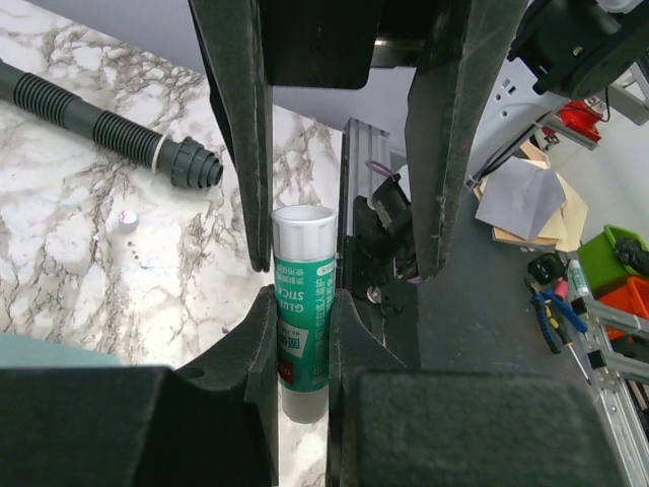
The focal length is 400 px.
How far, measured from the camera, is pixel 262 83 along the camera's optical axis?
10.8 cm

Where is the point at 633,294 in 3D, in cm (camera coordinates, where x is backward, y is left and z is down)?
(-187.6, -145.8, 22.1)

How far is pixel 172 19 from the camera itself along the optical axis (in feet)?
2.14

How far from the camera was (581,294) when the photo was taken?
818 millimetres

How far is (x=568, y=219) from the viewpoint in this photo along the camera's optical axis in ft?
2.72

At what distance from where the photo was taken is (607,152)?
93.97 inches

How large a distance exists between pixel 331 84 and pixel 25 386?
0.15m

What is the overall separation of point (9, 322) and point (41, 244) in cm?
9.2

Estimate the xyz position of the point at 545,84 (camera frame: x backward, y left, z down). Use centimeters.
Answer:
(-37.1, -20.4, -15.4)

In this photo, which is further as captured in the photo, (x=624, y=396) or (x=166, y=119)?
(x=624, y=396)

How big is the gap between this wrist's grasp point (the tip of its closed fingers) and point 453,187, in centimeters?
6.6

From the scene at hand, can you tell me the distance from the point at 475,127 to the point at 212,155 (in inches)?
18.97

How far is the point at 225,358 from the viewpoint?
83 mm

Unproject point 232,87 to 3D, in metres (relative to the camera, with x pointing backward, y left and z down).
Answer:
(-0.104, 0.025, -0.042)

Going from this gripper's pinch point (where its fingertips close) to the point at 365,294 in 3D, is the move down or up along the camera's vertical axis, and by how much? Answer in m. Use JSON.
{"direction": "down", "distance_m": 0.049}

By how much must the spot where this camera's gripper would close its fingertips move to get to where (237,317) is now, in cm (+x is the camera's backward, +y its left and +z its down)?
(-34.2, 10.5, 6.6)

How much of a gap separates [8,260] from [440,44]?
0.48 m

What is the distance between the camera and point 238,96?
105 millimetres

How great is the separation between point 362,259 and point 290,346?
1.724 feet

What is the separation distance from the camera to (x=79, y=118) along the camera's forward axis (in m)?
0.50

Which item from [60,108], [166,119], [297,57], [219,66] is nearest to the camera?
[219,66]

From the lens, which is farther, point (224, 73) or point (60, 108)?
point (60, 108)

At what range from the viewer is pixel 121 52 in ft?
2.12

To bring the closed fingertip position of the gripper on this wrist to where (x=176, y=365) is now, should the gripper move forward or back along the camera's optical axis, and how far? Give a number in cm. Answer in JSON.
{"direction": "forward", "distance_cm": 28.1}

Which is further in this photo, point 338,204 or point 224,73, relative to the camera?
point 338,204

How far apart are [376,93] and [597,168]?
7.562 feet

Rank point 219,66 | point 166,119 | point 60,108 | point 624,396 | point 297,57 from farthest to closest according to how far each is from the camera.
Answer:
point 624,396 → point 166,119 → point 60,108 → point 297,57 → point 219,66
